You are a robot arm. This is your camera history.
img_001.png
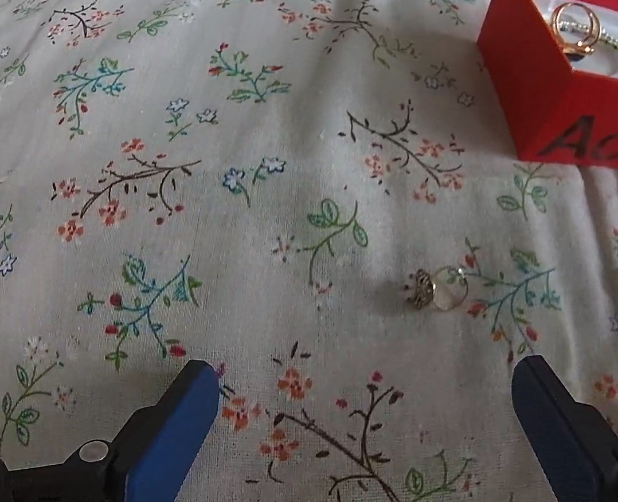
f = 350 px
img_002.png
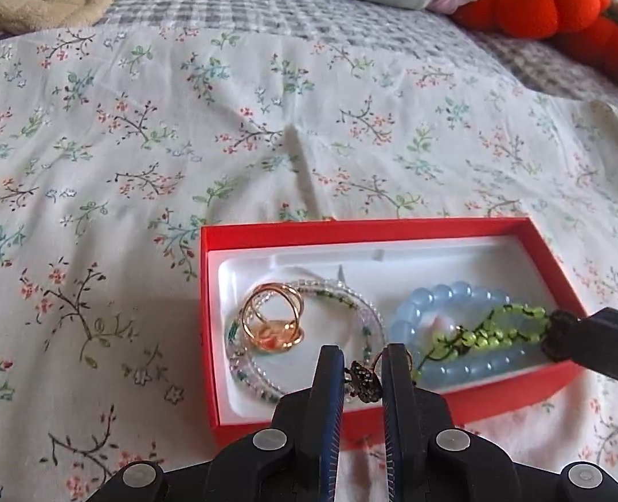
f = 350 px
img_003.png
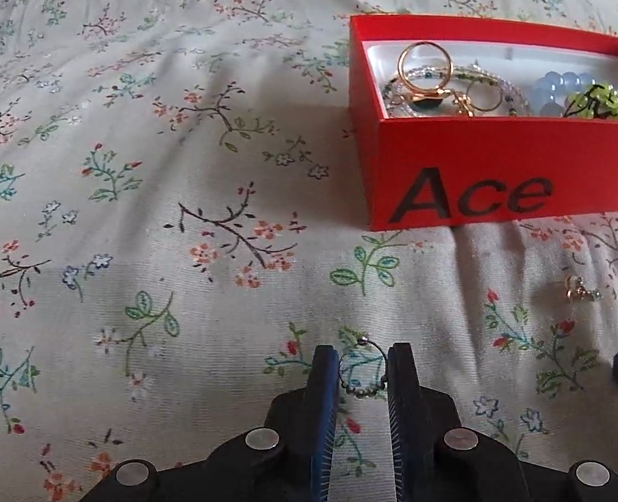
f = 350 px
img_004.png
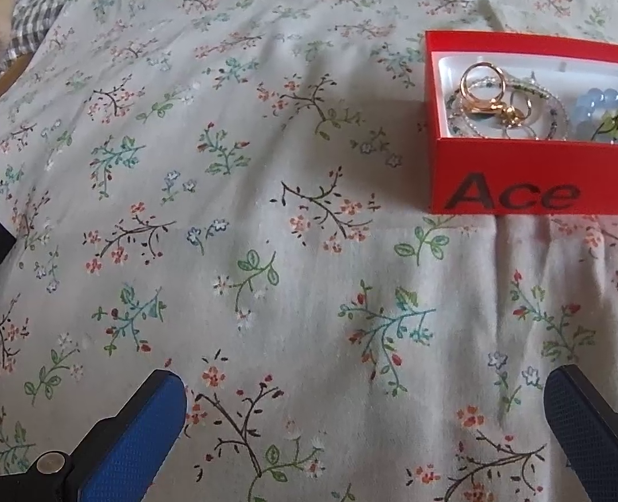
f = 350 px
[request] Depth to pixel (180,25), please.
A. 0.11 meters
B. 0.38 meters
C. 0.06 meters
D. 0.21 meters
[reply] B.
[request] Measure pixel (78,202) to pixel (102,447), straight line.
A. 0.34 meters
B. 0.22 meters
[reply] B.
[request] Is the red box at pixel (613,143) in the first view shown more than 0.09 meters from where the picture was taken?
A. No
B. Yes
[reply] B.
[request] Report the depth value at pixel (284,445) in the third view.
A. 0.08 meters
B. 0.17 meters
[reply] A.
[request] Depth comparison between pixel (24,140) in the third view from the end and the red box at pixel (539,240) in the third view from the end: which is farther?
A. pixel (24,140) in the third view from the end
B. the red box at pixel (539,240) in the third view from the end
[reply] A.
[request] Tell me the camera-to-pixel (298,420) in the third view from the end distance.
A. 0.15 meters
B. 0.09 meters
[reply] B.
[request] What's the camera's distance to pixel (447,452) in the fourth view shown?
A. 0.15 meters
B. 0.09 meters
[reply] A.
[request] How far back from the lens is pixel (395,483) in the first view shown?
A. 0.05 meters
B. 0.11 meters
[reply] B.
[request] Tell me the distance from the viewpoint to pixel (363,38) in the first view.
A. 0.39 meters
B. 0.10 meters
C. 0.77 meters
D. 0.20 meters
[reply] D.
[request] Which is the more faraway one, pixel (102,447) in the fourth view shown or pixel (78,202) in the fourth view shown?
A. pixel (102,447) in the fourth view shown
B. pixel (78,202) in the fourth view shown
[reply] B.
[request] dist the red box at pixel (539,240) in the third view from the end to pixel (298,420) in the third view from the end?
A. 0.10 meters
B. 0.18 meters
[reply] B.
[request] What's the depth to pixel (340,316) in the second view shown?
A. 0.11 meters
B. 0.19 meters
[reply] B.
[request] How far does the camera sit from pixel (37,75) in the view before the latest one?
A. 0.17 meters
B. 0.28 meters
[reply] B.
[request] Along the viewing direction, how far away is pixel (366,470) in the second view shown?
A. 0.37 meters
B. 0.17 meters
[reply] B.
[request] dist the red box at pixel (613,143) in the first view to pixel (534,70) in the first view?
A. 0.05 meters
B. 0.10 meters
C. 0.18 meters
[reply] A.
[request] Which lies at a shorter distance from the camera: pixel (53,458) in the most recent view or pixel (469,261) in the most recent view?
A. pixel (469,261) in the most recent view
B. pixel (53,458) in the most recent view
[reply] B.
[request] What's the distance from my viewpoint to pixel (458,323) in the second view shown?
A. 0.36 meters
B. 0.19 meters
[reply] B.
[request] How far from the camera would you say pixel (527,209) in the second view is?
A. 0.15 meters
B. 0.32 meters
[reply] B.
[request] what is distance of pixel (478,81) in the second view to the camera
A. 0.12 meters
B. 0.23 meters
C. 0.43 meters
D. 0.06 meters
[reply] C.
